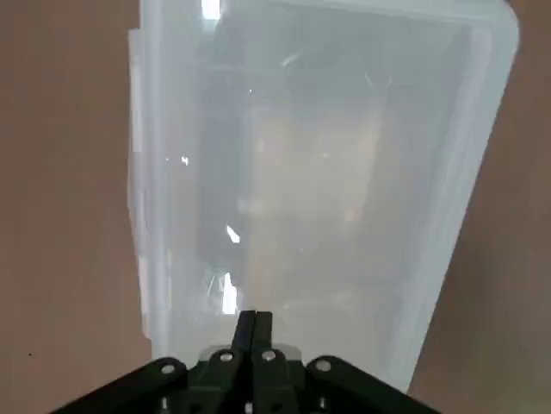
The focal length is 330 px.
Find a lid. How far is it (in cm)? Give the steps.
Pixel: (318, 165)
Edge pixels: (129, 192), (469, 195)
Span in the image = √((469 − 129)² + (195 − 192)²) = 340 px
Physical span ≈ 28.7 cm
Distance = focal length × physical span ÷ span in the image = 330 × 28.7 ÷ 340 = 27.9 cm
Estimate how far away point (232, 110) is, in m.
0.239
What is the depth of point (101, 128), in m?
0.263
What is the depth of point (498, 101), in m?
0.254
